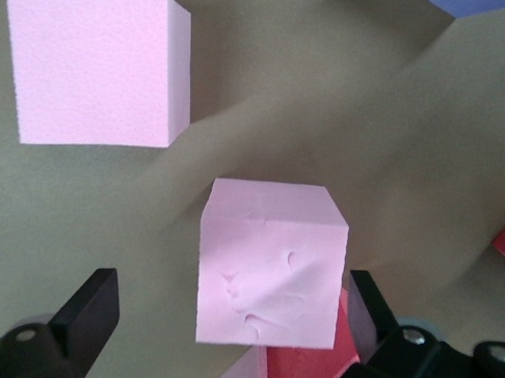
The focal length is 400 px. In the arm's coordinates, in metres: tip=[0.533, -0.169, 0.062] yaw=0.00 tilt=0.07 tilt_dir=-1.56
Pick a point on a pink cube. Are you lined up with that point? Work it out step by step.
Pink cube: pixel (270, 268)
Where the gripper would land: (233, 287)
Offset right in the picture ~ 0.016 m
Offset up in the picture ~ 0.009 m
Picture right, in the arm's axes = (cos(yaw), sin(yaw)) = (cos(0.00), sin(0.00)) = (1.000, 0.000)
Picture up, in the arm's axes = (-sin(yaw), cos(yaw)) = (0.000, 1.000)
Move = offset right * picture right + offset up * picture up = 0.016 * (1.000, 0.000) + 0.009 * (0.000, 1.000) = (0.016, 0.009) m
New position = tip + move = (0.533, -0.169) + (0.016, 0.009) = (0.549, -0.160) m
Length of the move = sqrt(0.016**2 + 0.009**2) = 0.018 m
Lined up (within 0.02 m)? 0.018 < 0.02, so yes
